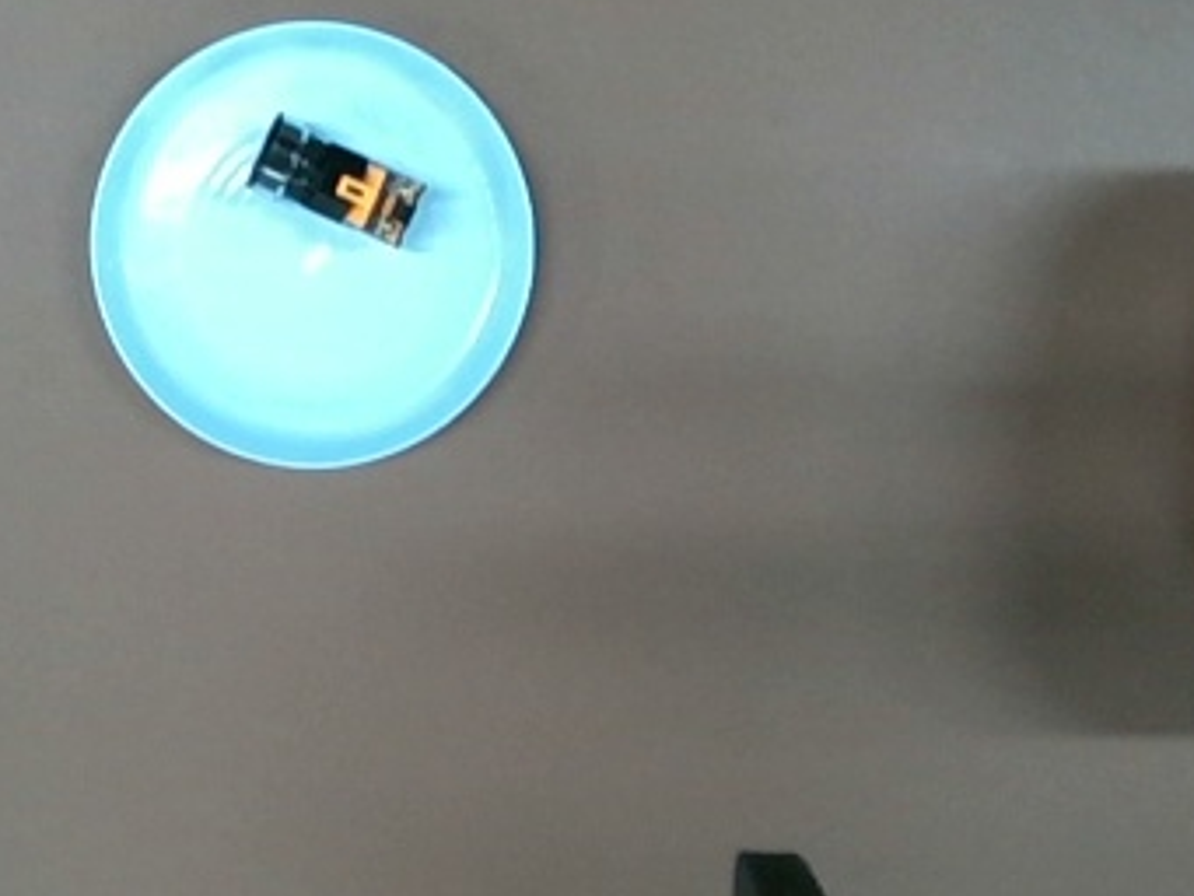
Input: If a hand at the photo's centre retreats from the orange switch, does it go right or left?
Output: right
Input: If the camera panned left, would the light blue plate @ <302, 348>'s distance from the centre of the view grow?
Output: no
